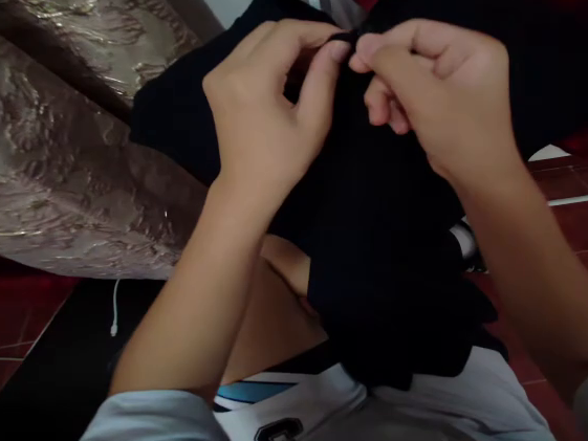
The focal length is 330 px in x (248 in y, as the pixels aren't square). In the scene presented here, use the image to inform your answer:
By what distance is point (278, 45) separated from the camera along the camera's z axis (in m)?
0.162

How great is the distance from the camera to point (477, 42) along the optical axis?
0.481 ft

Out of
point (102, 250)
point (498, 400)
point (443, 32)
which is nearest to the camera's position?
point (443, 32)

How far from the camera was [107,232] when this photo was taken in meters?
0.491

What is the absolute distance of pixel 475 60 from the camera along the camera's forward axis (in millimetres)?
146

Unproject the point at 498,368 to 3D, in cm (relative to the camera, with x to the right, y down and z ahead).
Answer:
(27.0, 25.7, 41.7)

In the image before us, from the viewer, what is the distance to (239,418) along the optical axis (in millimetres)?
425

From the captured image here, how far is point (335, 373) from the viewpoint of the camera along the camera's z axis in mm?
455

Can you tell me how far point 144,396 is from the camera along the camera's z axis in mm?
256

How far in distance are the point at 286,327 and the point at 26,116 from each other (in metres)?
0.410

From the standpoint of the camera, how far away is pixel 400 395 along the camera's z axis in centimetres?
42.2

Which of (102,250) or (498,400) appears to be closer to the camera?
(498,400)

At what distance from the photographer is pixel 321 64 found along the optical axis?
18.1 cm

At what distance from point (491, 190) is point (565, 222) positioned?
1.220 m

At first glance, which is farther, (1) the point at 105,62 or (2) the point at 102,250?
(2) the point at 102,250

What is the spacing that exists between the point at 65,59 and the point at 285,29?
1.173 ft

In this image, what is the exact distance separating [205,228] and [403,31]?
0.197m

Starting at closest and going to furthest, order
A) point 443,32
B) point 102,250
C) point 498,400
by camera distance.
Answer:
point 443,32, point 498,400, point 102,250

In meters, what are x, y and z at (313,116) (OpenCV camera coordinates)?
(0.012, -0.080, 0.187)

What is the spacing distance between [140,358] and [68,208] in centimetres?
26.8

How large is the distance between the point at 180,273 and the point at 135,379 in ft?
0.349

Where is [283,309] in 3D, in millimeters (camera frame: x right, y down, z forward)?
(-9, 152, 453)
